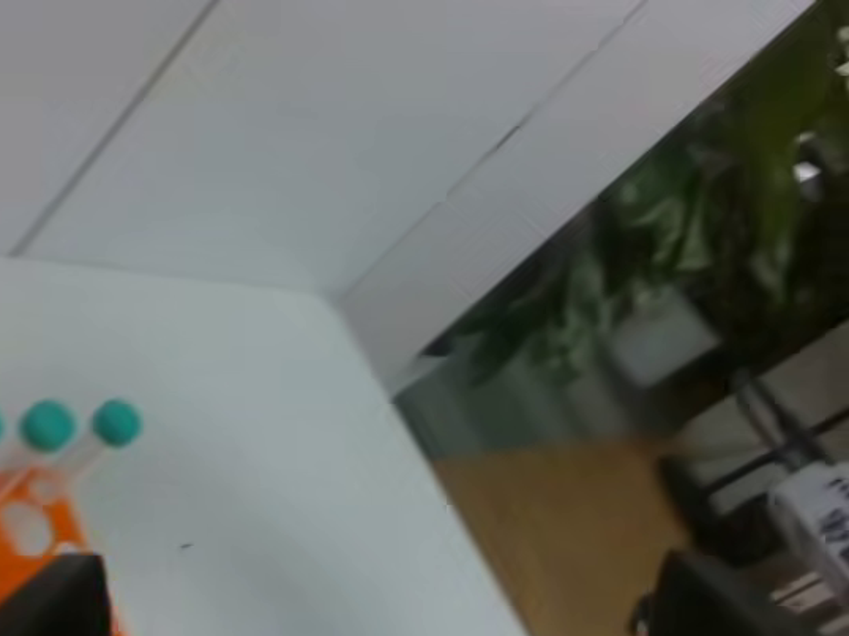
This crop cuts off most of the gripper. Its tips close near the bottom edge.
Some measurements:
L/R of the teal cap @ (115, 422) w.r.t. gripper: left
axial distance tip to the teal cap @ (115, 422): 27.5 cm
